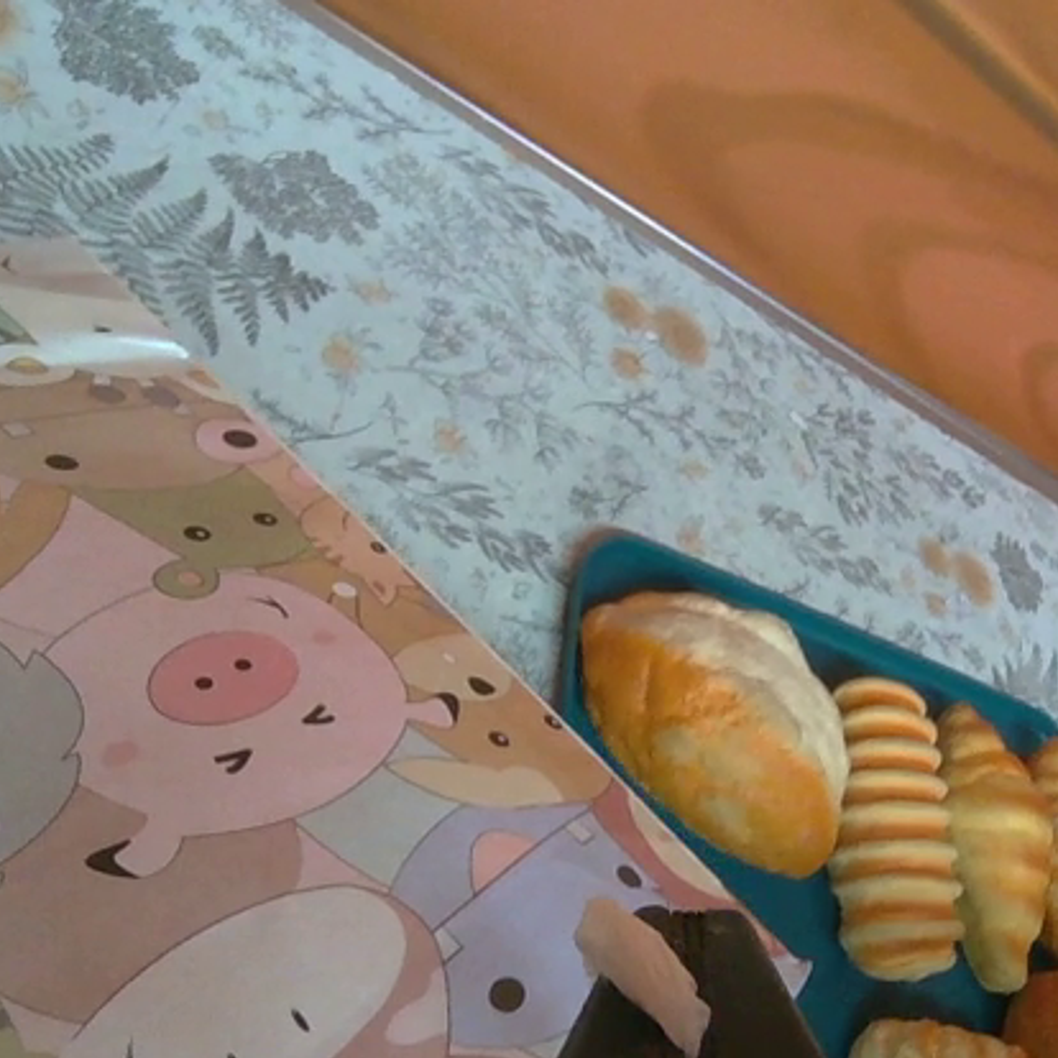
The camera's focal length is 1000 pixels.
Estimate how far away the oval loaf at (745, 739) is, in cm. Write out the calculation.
True span ≈ 14.1 cm
Endpoints: (610, 604), (836, 830)
Span in the image = √((836 − 610)² + (830 − 604)²) = 320 px
Depth = focal length × true span ÷ span in the image = 1000 × 14.1 ÷ 320 = 44.1 cm
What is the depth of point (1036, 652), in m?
0.689
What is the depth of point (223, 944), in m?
0.147
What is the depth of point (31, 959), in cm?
14.1
